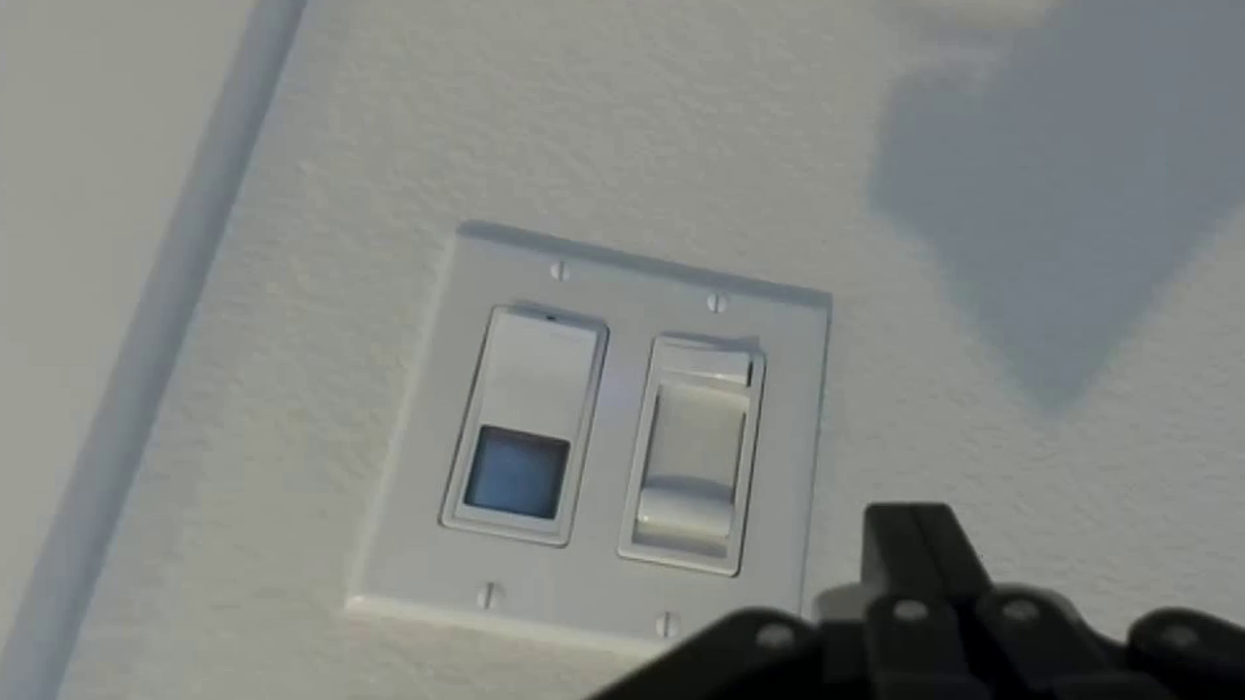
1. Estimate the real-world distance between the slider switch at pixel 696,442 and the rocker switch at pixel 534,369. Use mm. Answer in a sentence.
Taking depth into account, the slider switch at pixel 696,442 and the rocker switch at pixel 534,369 are 49 millimeters apart.
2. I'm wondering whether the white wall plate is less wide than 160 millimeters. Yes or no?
Yes
